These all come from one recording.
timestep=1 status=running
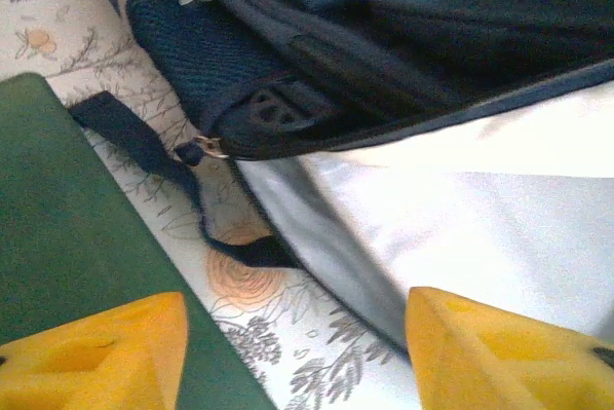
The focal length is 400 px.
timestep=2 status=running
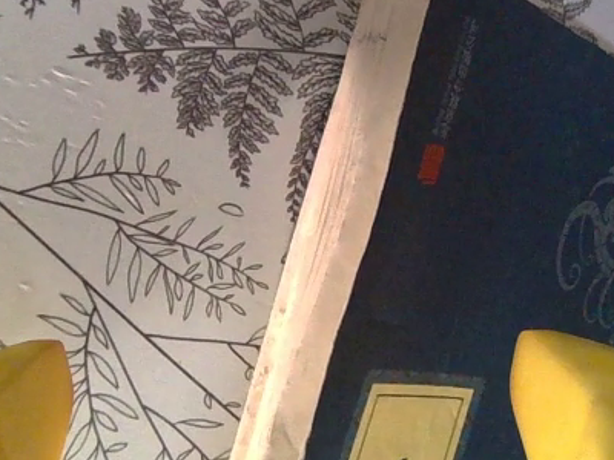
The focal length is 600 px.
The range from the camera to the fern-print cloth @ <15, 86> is 4 inches.
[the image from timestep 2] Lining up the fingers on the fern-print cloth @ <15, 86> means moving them 2 inches left and 1 inch up.
